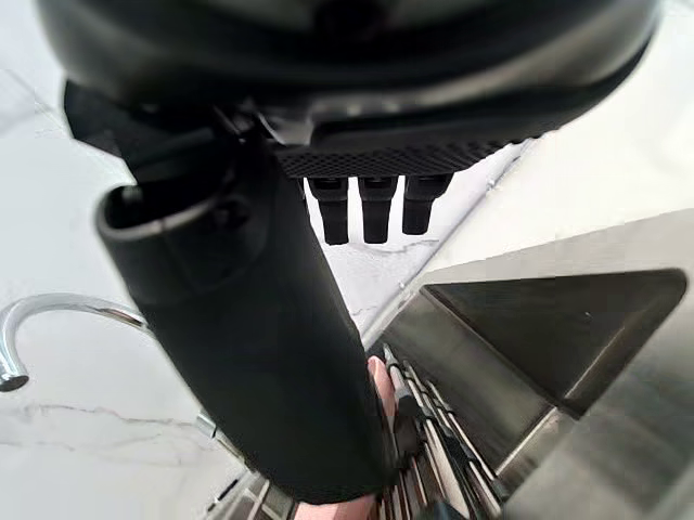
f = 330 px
Determine whether the spot at pixel (451, 198) or the spot at pixel (427, 314) is closer to the camera.
Answer: spot at pixel (427, 314)
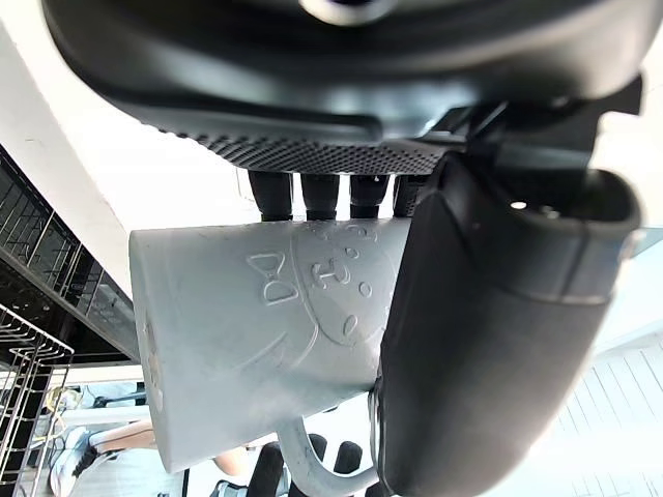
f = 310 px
Determine whether the spot at pixel (265, 215) or the cup @ (258, 342) is closer to the camera.
Answer: cup @ (258, 342)
